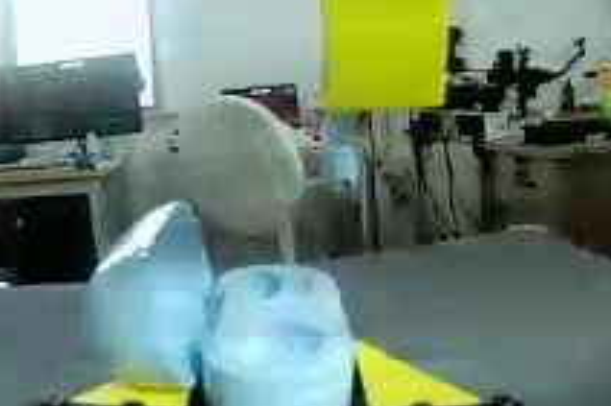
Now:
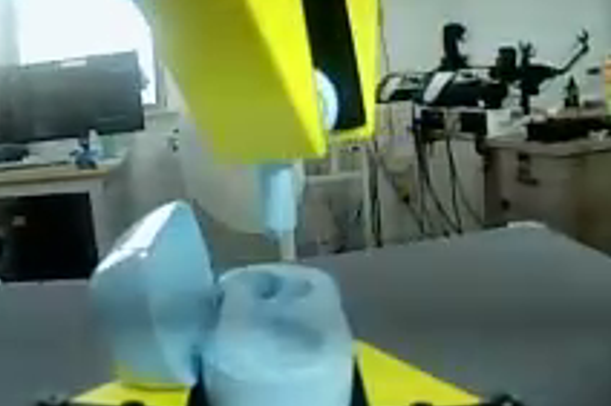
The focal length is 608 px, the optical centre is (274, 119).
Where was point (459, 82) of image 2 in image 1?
[457, 84]
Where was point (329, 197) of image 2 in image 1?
[327, 199]
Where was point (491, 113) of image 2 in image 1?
[488, 116]
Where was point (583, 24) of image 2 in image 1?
[580, 28]
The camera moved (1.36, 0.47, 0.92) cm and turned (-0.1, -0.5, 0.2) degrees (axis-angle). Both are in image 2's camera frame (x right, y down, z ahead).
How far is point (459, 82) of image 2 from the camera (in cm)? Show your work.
In image 1: (457, 84)
Lens distortion: too large to triangulate
Estimated depth ≈ 174.1 cm
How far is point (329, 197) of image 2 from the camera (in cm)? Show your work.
In image 1: (327, 199)
Lens distortion: small
Corrected for the turn = (327, 199) rotated by (0.1, 0.5, -0.2) degrees = (333, 198)
Shift in x = 333 - 329 = 4 px, too small to triangulate
Estimated depth ≈ 249.6 cm
